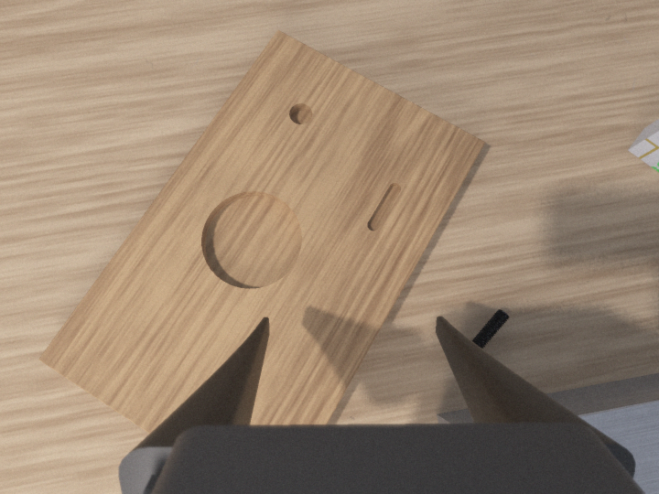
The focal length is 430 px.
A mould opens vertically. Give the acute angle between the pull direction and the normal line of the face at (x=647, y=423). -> ~0°
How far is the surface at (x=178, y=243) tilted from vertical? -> ~90°
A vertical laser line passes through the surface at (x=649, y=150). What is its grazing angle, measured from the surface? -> ~0°
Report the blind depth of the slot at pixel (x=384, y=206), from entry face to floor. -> ~3 mm
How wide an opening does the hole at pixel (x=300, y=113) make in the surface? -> ~11 mm
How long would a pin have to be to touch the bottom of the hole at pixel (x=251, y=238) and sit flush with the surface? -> ~7 mm
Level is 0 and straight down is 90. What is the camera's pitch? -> ~78°
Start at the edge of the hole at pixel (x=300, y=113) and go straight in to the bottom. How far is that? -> ~6 mm
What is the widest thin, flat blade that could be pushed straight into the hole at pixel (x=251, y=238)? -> ~45 mm
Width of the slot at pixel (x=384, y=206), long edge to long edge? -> ~5 mm
